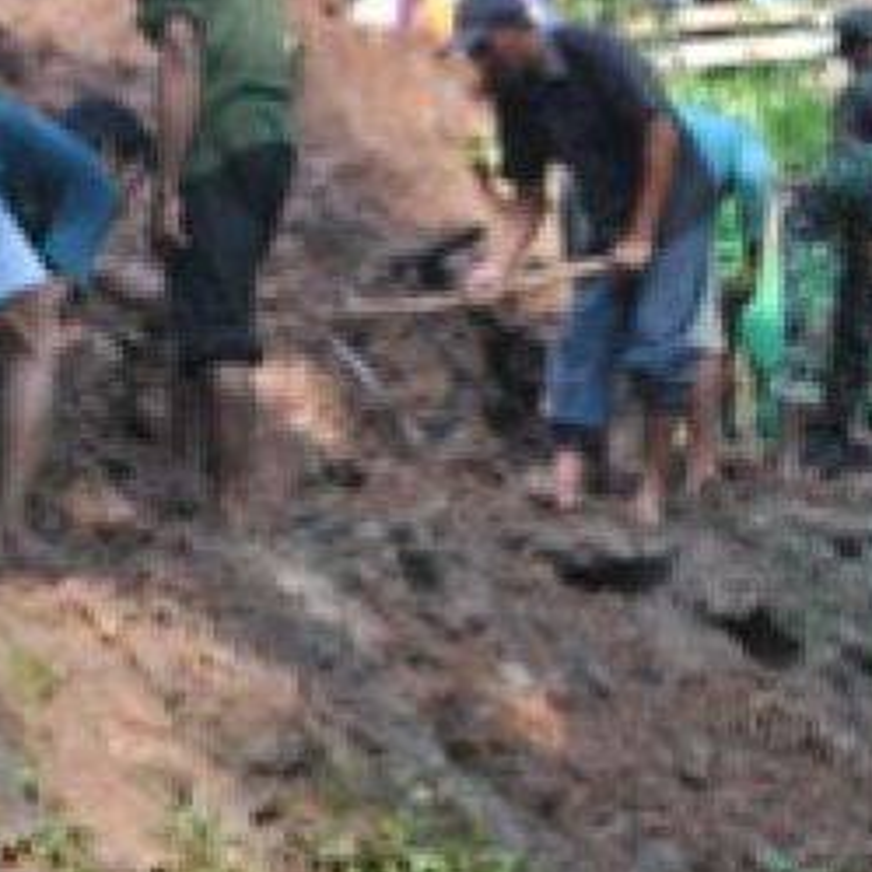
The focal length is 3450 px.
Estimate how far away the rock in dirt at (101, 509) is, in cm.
897.7
